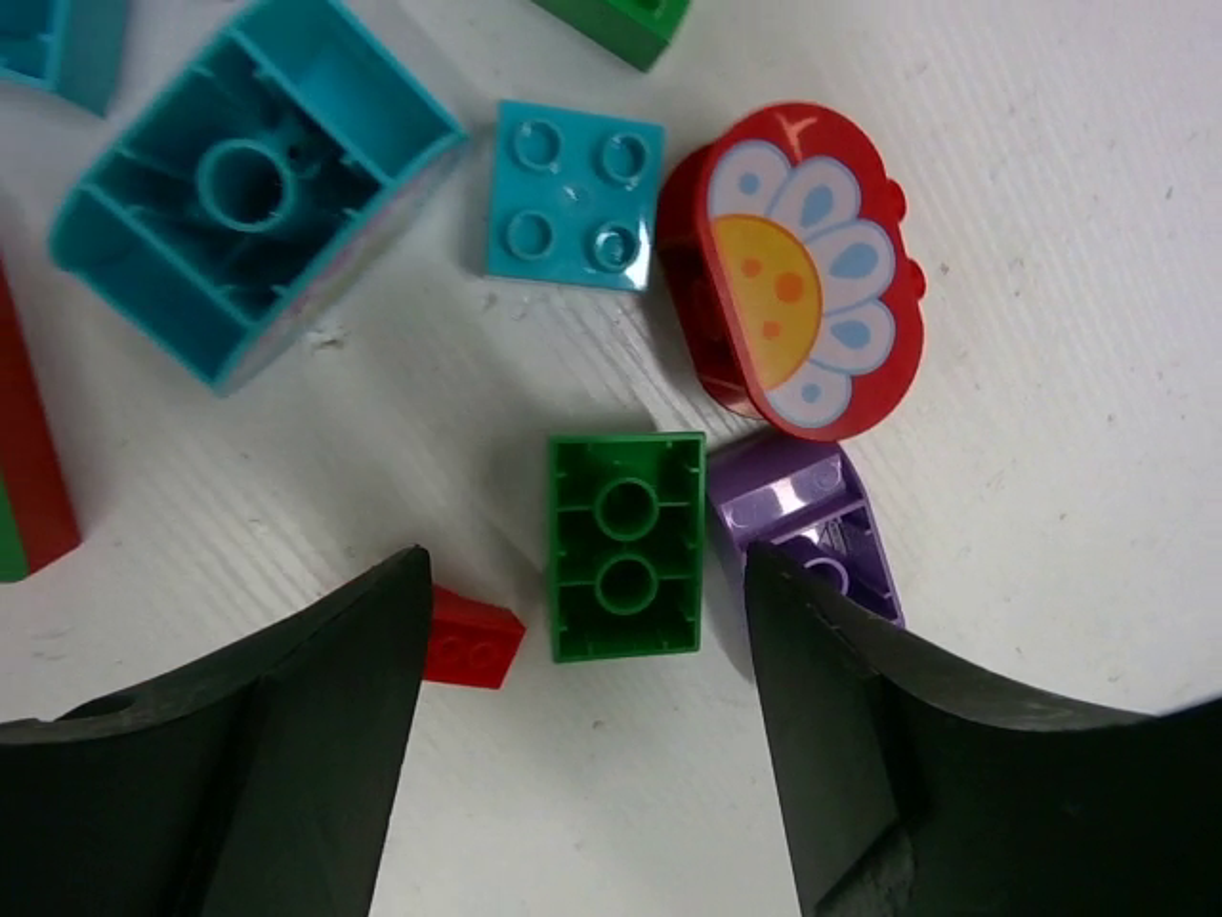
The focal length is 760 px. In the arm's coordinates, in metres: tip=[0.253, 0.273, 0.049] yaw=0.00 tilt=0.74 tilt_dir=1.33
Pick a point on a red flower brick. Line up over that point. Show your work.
Red flower brick: pixel (802, 258)
Spot straight below the gripper: (584, 554)
Error right in the picture ≈ 0.040 m
Error up in the picture ≈ 0.057 m
Picture right, in the arm's axes = (cos(yaw), sin(yaw)) = (cos(0.00), sin(0.00)) = (1.000, 0.000)
Picture up, in the arm's axes = (-sin(yaw), cos(yaw)) = (0.000, 1.000)
Move = error right × picture right + error up × picture up = 0.040 × (1.000, 0.000) + 0.057 × (0.000, 1.000) = (0.040, 0.057) m
Goal = tip + move = (0.253, 0.273) + (0.040, 0.057) = (0.293, 0.330) m
Distance to move = √(0.040² + 0.057²) = 0.070 m
Lined up already (within 0.02 m)? 0.070 ≥ 0.02, so no
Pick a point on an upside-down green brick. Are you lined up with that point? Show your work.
Upside-down green brick: pixel (625, 545)
Spot straight below the gripper: (584, 554)
Error right in the picture ≈ 0.009 m
Error up in the picture ≈ 0.001 m
Picture right, in the arm's axes = (cos(yaw), sin(yaw)) = (cos(0.00), sin(0.00)) = (1.000, 0.000)
Picture up, in the arm's axes = (-sin(yaw), cos(yaw)) = (0.000, 1.000)
Move = error right × picture right + error up × picture up = 0.009 × (1.000, 0.000) + 0.001 × (0.000, 1.000) = (0.009, 0.001) m
Goal = tip + move = (0.253, 0.273) + (0.009, 0.001) = (0.262, 0.274) m
Distance to move = √(0.009² + 0.001²) = 0.009 m
Lined up (within 0.02 m)? 0.009 < 0.02, so yes
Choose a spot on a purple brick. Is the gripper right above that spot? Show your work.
Purple brick: pixel (802, 526)
Spot straight below the gripper: (584, 554)
Error right in the picture ≈ 0.047 m
Error up in the picture ≈ 0.003 m
Picture right, in the arm's axes = (cos(yaw), sin(yaw)) = (cos(0.00), sin(0.00)) = (1.000, 0.000)
Picture up, in the arm's axes = (-sin(yaw), cos(yaw)) = (0.000, 1.000)
Move = error right × picture right + error up × picture up = 0.047 × (1.000, 0.000) + 0.003 × (0.000, 1.000) = (0.047, 0.003) m
Goal = tip + move = (0.253, 0.273) + (0.047, 0.003) = (0.300, 0.276) m
Distance to move = √(0.047² + 0.003²) = 0.047 m
Lined up (within 0.02 m)? 0.047 ≥ 0.02, so no
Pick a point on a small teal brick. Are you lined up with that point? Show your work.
Small teal brick: pixel (573, 191)
Spot straight below the gripper: (584, 554)
Error right in the picture ≈ -0.001 m
Error up in the picture ≈ 0.070 m
Picture right, in the arm's axes = (cos(yaw), sin(yaw)) = (cos(0.00), sin(0.00)) = (1.000, 0.000)
Picture up, in the arm's axes = (-sin(yaw), cos(yaw)) = (0.000, 1.000)
Move = error right × picture right + error up × picture up = -0.001 × (1.000, 0.000) + 0.070 × (0.000, 1.000) = (-0.001, 0.070) m
Goal = tip + move = (0.253, 0.273) + (-0.001, 0.070) = (0.252, 0.343) m
Distance to move = √((-0.001)² + 0.070²) = 0.070 m
Lined up (within 0.02 m)? 0.070 ≥ 0.02, so no
